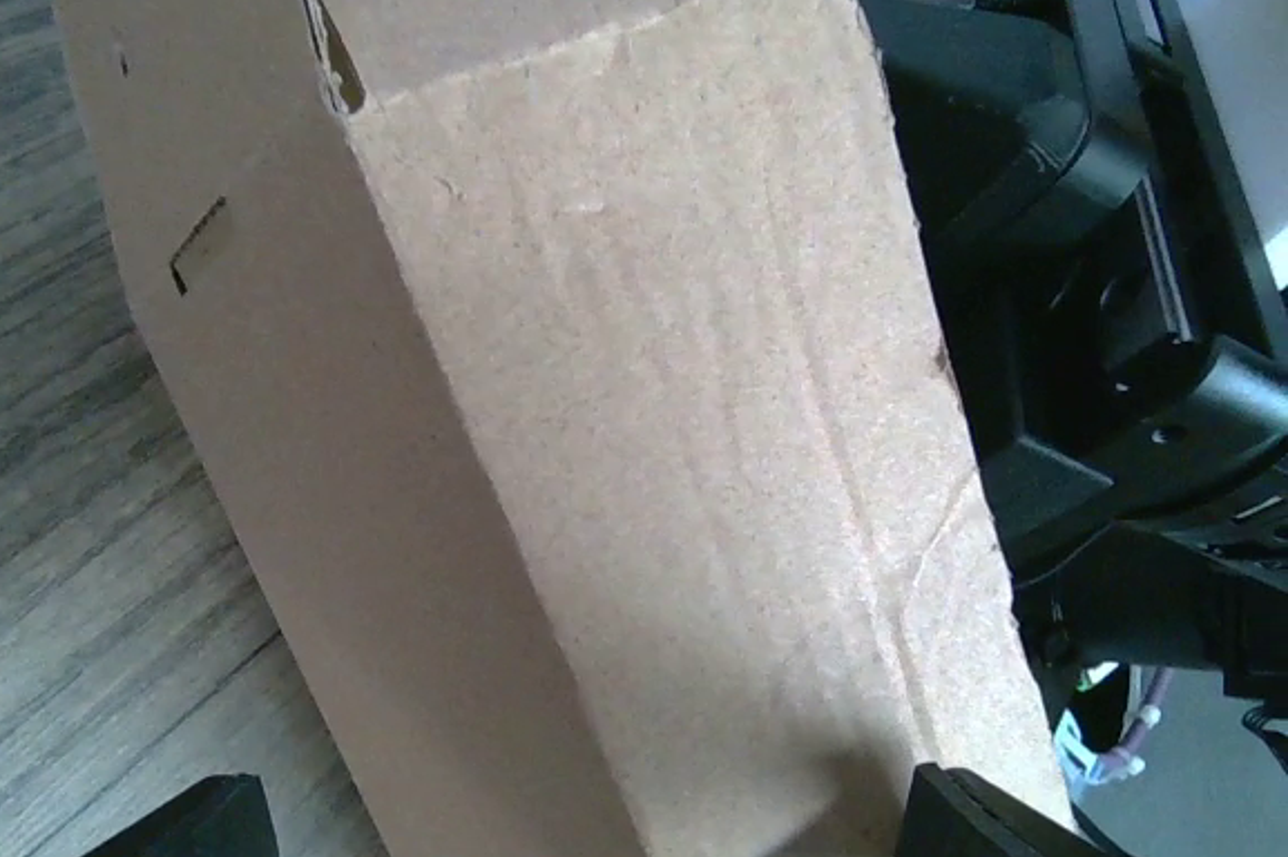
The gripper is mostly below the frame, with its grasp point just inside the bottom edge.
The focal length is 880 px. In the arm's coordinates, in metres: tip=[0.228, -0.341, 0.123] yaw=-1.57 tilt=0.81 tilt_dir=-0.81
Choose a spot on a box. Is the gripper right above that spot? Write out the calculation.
Box: pixel (521, 264)
Going straight down, the gripper lands at: (588, 823)
Error right in the image ≈ -0.021 m
Error up in the image ≈ 0.053 m
Image right, in the arm's axes = (cos(yaw), sin(yaw)) = (cos(-1.57), sin(-1.57)) = (0.001, -1.000)
Image up, in the arm's axes = (-sin(yaw), cos(yaw)) = (1.000, 0.001)
Move = error right × image right + error up × image up = -0.021 × (0.001, -1.000) + 0.053 × (1.000, 0.001) = (0.053, 0.021) m
Target = tip + move = (0.228, -0.341) + (0.053, 0.021) = (0.281, -0.320) m
Length of the move = √(0.053² + 0.021²) = 0.057 m
Lined up (within 0.02 m)? 0.057 ≥ 0.02, so no
